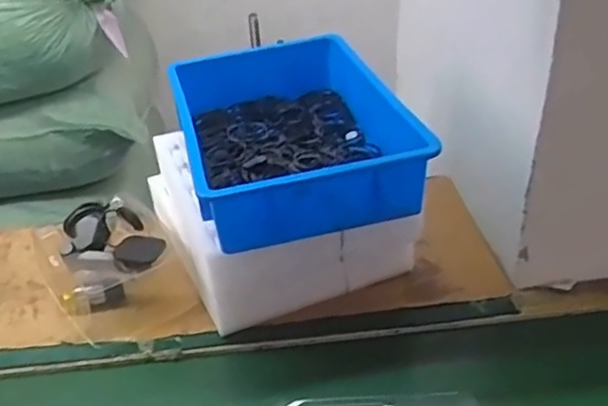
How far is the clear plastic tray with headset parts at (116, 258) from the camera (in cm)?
87.4
